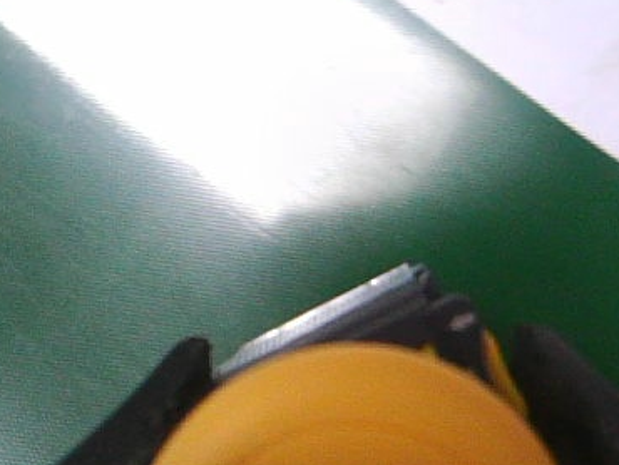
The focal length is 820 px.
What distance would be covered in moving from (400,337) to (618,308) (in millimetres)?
105

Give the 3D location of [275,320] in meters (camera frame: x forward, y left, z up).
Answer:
(0.196, 0.008, -0.020)

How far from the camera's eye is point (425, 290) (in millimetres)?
113

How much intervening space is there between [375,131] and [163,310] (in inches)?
2.56

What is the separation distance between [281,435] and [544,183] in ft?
0.429

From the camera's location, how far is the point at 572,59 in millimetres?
264

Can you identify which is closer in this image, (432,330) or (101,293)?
(432,330)

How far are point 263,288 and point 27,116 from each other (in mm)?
69

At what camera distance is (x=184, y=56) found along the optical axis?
0.196 m

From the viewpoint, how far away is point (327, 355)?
0.276 feet

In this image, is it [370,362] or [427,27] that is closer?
[370,362]

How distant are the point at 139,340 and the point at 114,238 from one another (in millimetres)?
24

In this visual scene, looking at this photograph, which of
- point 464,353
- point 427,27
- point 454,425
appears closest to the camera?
point 454,425

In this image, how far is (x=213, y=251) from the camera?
19.6cm

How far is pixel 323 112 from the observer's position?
0.637ft

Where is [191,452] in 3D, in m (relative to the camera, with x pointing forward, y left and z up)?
(0.079, 0.011, -0.020)

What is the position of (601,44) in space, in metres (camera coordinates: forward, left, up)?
(0.263, -0.096, 0.062)

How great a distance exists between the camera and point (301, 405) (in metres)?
0.080

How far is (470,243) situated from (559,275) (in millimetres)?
22

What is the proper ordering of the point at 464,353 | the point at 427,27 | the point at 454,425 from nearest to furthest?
1. the point at 454,425
2. the point at 464,353
3. the point at 427,27

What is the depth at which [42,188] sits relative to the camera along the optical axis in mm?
198

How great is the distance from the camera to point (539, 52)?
0.265 m

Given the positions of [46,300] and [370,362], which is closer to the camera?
[370,362]
